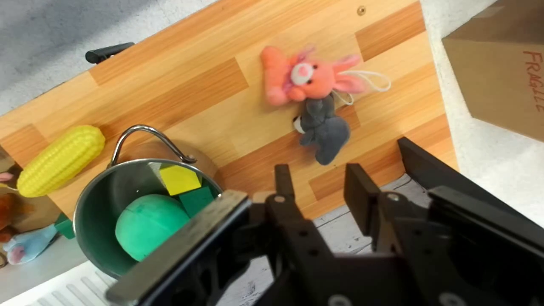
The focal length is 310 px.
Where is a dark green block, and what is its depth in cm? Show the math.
Position in the image: (197, 198)
Opposite edges: (183, 207), (211, 194)
Span in the image = sqrt((211 - 183)**2 + (207 - 194)**2) = 31 px
Actual span ~ 2.9 cm
Depth = focal length * actual span / span in the image = 310 * 2.9 / 31 = 29.0 cm
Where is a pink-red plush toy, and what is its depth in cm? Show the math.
Position in the image: (301, 77)
Opposite edges: (263, 77), (358, 62)
Span in the image = sqrt((358 - 263)**2 + (77 - 62)**2) = 96 px
Actual span ~ 9.4 cm
Depth = focal length * actual span / span in the image = 310 * 9.4 / 96 = 30.4 cm
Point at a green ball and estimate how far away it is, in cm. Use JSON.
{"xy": [154, 217], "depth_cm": 27.3}
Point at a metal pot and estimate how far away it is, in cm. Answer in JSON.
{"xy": [129, 181], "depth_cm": 30.8}
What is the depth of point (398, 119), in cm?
33.3
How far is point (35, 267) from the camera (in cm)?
38.1
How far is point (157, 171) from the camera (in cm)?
30.9
